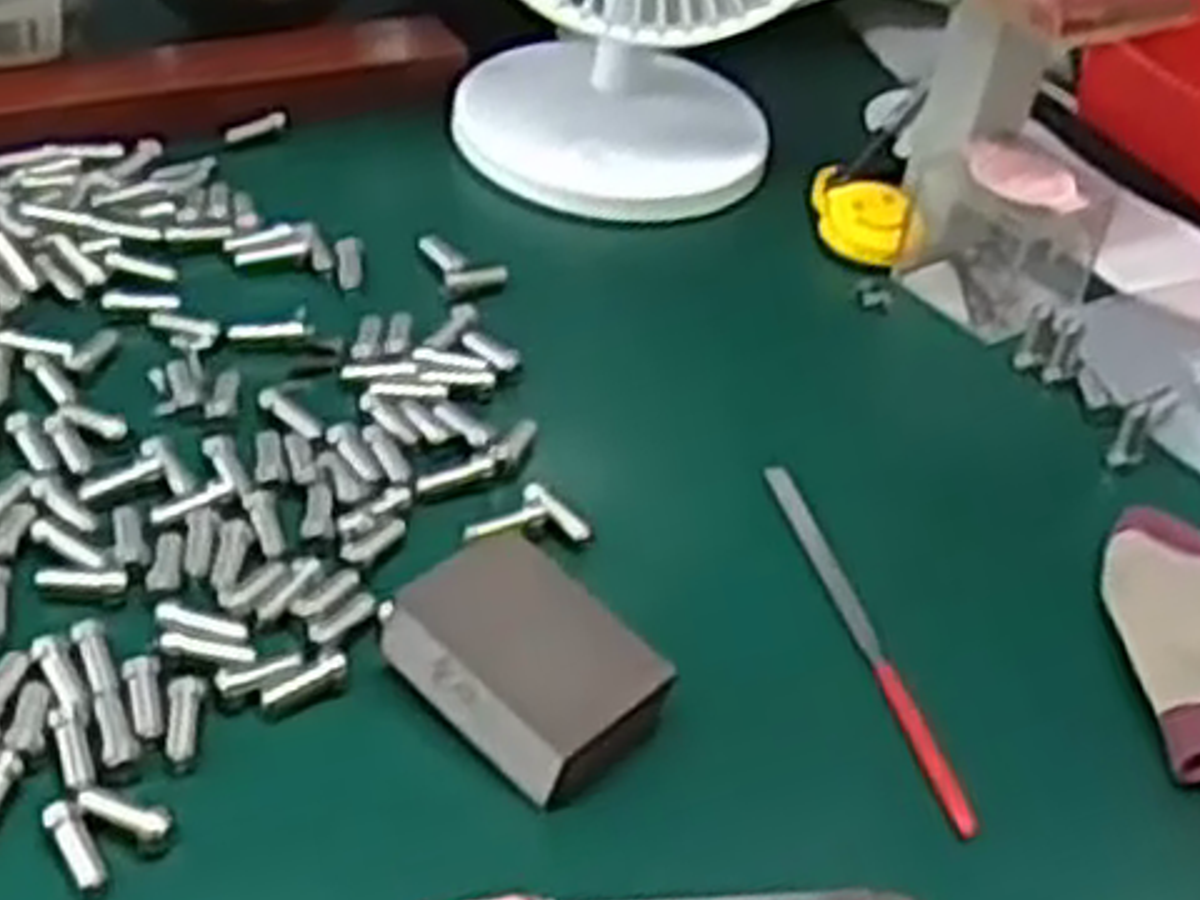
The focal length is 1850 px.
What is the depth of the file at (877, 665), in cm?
57.8
